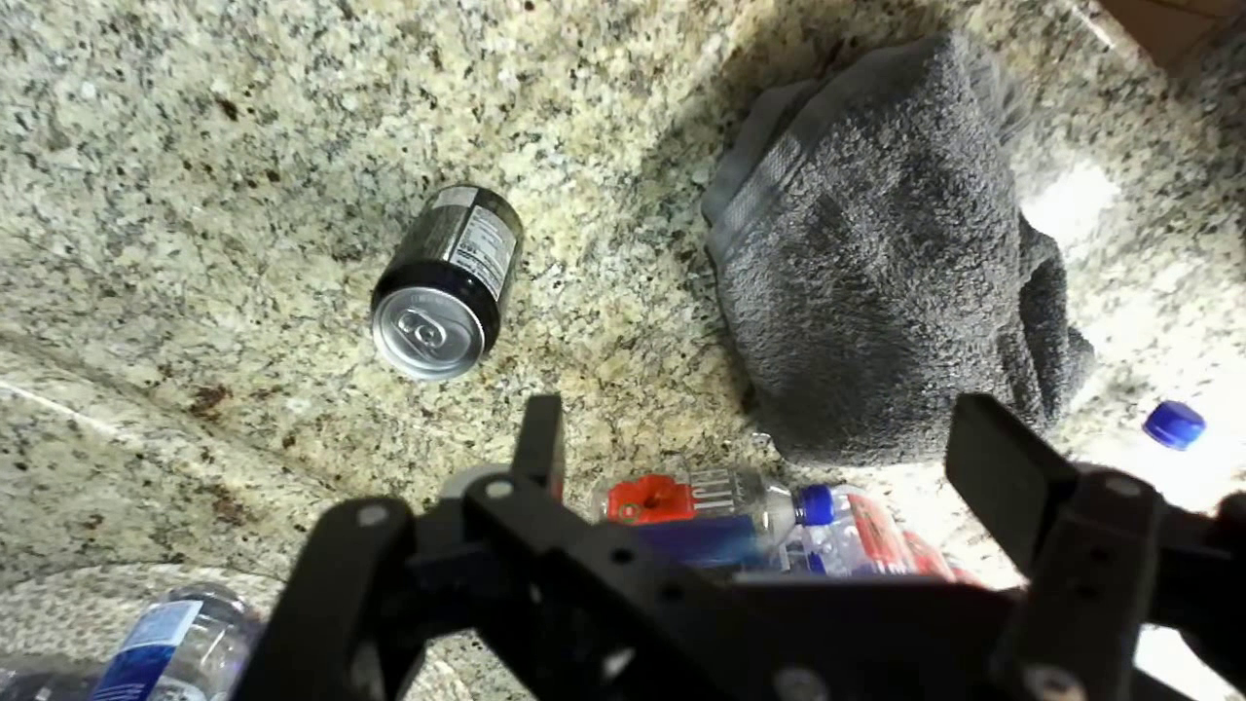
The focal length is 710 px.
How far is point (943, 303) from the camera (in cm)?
36.8
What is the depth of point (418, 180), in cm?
42.9
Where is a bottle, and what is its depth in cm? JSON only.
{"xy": [681, 510], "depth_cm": 51.0}
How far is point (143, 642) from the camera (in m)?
0.420
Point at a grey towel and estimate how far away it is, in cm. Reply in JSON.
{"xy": [875, 264], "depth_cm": 37.2}
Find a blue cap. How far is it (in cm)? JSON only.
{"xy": [1173, 424], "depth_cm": 49.0}
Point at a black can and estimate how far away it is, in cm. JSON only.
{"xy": [444, 281], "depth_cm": 33.8}
